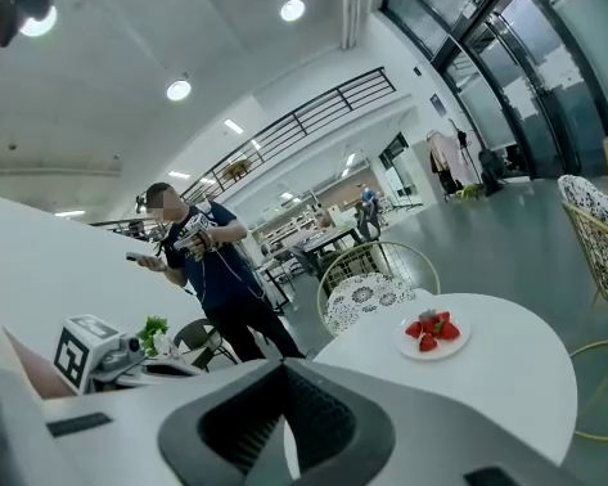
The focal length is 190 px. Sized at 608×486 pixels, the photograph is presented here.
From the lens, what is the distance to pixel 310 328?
6.300 feet

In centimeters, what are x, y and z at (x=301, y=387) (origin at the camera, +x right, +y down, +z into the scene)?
(0.0, 6.6, 7.4)

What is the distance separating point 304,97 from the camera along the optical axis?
159.59 inches

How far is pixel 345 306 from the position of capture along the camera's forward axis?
77.7 centimetres

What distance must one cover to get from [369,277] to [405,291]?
175 millimetres

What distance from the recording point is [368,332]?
1.195 ft

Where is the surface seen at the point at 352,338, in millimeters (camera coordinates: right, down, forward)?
(107, 201, 378)

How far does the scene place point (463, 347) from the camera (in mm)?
198

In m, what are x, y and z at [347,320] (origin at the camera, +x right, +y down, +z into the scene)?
(0.179, 0.308, 0.731)

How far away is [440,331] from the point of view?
0.25 metres

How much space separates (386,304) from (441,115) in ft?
13.35

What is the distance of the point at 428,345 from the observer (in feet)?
0.77

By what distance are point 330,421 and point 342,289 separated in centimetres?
80.4

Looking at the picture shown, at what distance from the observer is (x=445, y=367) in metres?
0.19

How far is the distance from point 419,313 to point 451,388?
169 millimetres

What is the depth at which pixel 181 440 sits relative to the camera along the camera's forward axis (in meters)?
0.03

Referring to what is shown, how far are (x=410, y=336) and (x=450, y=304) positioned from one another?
95 mm
